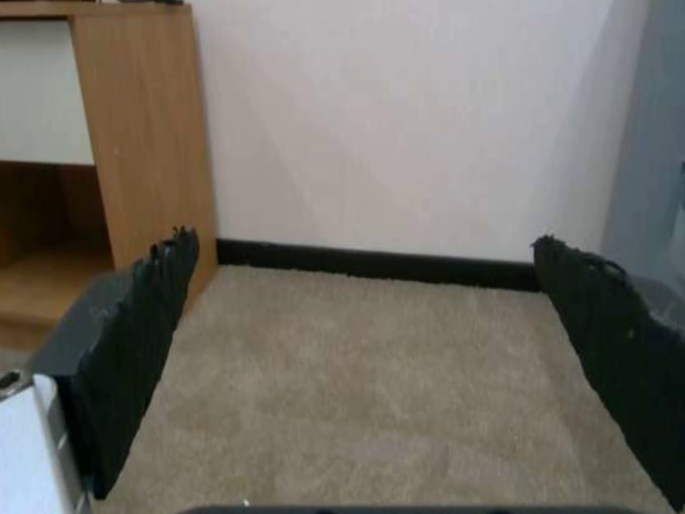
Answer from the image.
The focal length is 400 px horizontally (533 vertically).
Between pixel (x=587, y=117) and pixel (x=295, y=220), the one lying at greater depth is pixel (x=295, y=220).
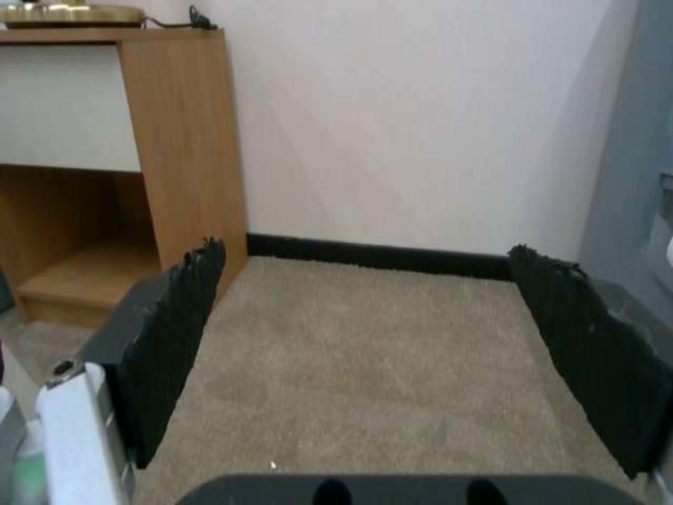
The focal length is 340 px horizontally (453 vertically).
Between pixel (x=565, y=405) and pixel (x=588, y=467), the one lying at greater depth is pixel (x=565, y=405).
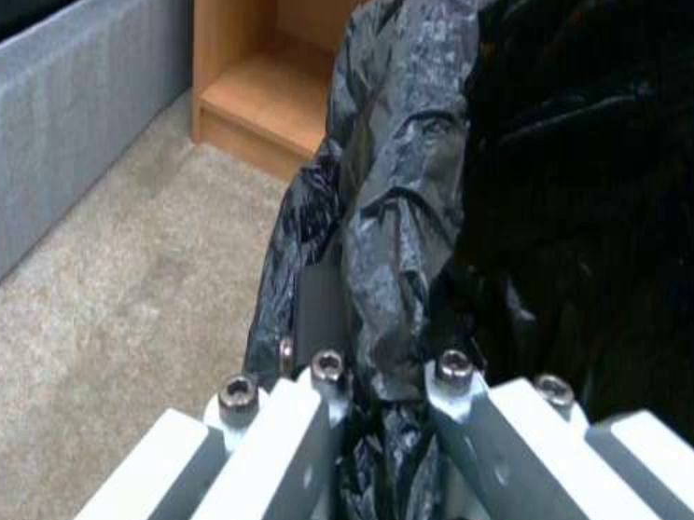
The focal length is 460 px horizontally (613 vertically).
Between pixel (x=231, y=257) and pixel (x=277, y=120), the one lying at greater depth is pixel (x=277, y=120).
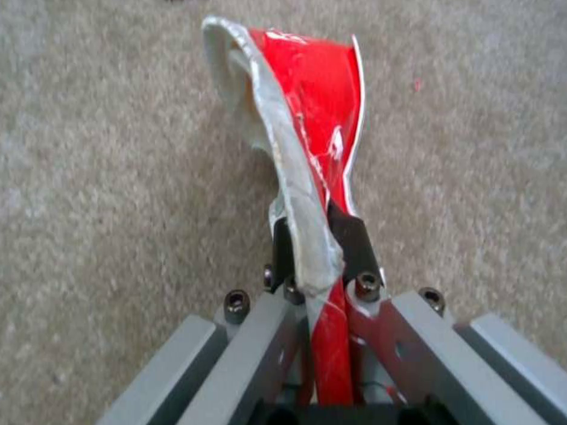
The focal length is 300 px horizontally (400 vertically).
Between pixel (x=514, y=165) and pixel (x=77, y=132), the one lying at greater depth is pixel (x=514, y=165).
